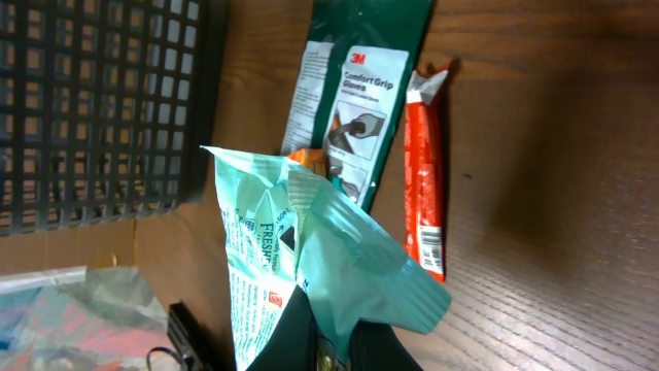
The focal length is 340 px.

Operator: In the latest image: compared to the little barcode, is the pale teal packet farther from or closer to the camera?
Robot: Closer
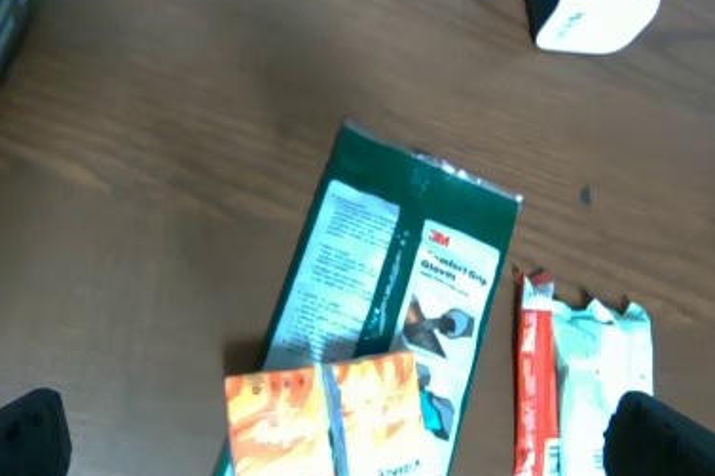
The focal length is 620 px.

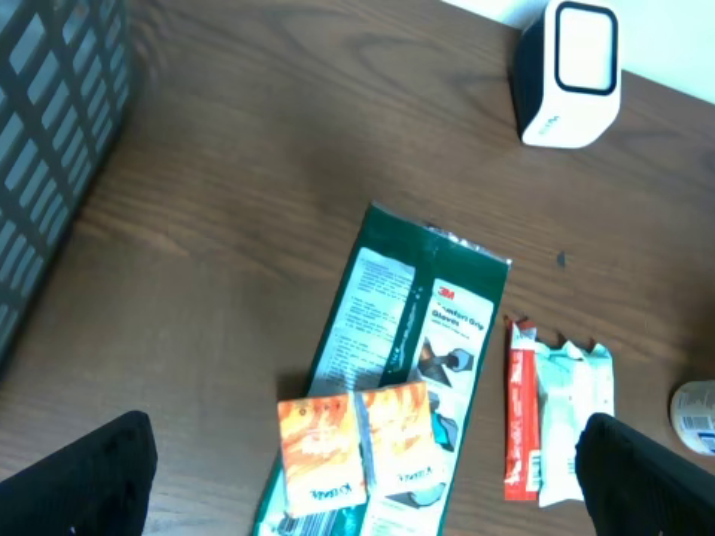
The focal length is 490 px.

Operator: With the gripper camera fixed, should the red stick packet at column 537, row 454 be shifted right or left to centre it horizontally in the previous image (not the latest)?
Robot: Left
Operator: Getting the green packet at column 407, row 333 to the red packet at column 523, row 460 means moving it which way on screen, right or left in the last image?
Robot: Right
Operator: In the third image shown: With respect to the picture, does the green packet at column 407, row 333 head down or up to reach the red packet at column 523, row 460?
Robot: Down
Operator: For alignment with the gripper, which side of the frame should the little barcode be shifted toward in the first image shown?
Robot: Left
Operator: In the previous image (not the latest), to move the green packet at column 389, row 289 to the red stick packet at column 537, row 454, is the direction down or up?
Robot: Down
